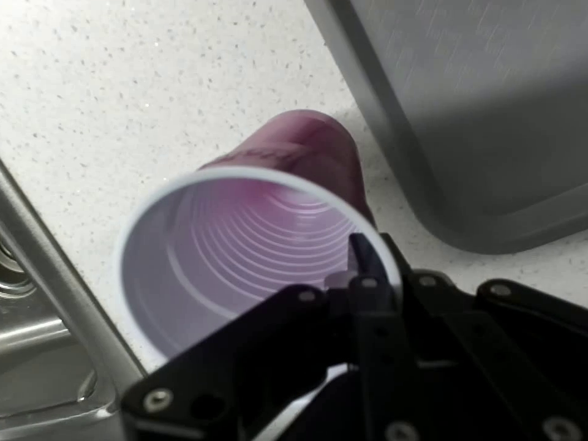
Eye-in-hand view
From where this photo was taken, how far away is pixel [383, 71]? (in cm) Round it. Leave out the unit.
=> 26
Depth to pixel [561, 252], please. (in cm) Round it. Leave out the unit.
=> 30
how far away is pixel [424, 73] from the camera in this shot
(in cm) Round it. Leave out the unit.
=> 25
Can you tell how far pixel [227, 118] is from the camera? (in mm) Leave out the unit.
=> 286
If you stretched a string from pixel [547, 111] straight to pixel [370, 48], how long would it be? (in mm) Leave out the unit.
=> 107
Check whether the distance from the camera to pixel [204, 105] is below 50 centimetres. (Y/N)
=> Y
